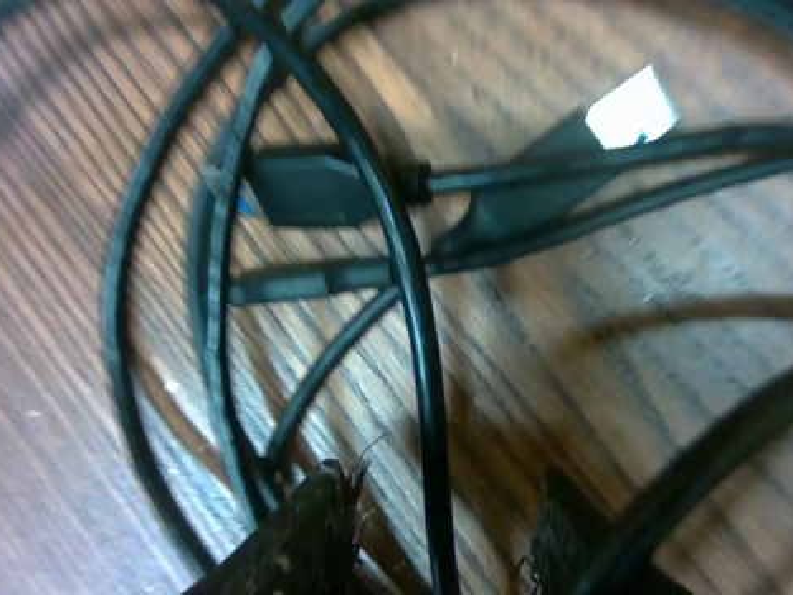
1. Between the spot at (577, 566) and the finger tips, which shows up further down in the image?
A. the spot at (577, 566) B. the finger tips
A.
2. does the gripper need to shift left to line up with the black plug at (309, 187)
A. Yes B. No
A.
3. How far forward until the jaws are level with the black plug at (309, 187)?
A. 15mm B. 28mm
B.
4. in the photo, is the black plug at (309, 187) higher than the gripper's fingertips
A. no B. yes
B.
